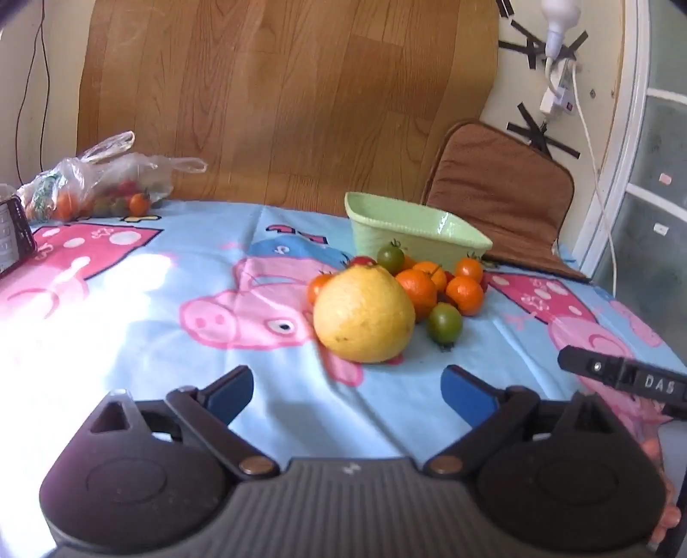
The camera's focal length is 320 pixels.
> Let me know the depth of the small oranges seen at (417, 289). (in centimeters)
24.5cm
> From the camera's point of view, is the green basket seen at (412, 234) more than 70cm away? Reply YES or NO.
NO
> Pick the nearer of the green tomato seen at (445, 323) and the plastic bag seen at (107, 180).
the green tomato
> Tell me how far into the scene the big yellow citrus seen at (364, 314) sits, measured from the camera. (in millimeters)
181mm
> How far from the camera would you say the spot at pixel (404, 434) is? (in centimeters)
16.3cm
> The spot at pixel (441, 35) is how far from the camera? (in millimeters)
392mm
